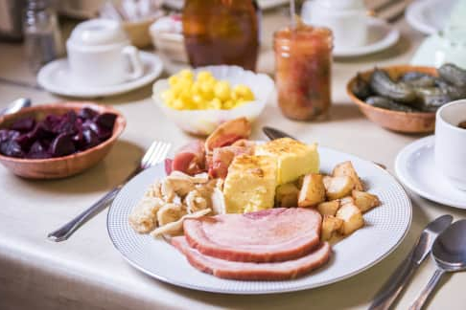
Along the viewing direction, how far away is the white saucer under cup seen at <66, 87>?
126 cm.
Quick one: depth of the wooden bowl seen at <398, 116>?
109 cm.
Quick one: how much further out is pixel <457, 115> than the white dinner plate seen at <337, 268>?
13 cm.
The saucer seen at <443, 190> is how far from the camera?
97 cm.
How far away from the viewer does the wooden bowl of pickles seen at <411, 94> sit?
110 cm.
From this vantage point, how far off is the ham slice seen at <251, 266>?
84 cm.
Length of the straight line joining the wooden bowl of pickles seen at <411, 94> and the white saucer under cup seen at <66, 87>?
43 cm.
